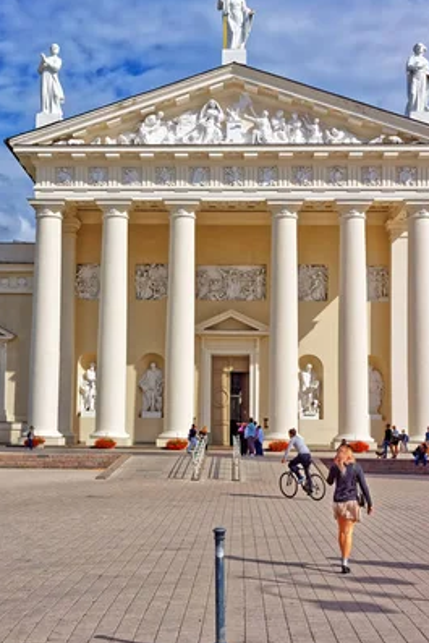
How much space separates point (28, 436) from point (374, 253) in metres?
17.8

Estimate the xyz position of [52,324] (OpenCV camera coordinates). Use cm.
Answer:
(-684, 13, 4137)

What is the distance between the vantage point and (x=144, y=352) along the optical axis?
45263 millimetres

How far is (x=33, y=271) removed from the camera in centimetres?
4629

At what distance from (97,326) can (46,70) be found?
469 inches

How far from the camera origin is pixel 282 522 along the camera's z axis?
726 inches

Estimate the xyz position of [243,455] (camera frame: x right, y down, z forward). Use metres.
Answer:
(1.09, 5.03, 36.95)

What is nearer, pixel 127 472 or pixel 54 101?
pixel 127 472

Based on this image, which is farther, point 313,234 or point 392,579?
point 313,234

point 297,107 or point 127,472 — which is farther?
point 297,107

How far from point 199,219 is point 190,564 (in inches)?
1321

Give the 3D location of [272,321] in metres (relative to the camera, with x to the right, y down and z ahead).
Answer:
(2.39, 0.00, 40.52)

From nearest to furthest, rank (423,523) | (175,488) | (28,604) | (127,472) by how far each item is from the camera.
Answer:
1. (28,604)
2. (423,523)
3. (175,488)
4. (127,472)

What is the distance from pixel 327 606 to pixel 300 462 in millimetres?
13277

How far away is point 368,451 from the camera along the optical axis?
131 ft

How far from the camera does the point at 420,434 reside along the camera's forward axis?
39.9 meters

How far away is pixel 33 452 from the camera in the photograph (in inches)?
1430

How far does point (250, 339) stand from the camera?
45200mm

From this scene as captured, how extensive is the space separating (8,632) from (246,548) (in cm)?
595

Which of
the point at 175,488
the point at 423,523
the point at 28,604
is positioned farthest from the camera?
the point at 175,488

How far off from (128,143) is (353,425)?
1519cm

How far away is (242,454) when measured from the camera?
3777cm

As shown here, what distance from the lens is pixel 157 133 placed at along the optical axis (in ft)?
138
